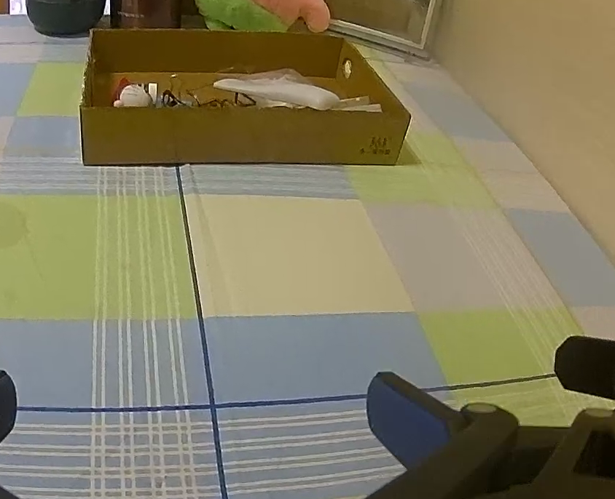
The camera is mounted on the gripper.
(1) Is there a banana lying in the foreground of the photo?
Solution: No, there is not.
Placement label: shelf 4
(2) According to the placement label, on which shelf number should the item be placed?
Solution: Shelf 4
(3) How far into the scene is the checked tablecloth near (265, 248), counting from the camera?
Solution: 0.457 metres.
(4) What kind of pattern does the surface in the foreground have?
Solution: A multicoloured checked pattern
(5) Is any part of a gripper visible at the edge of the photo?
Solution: Yes, it is visible.
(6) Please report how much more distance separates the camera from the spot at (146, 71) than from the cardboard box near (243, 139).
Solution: 0.128 metres.
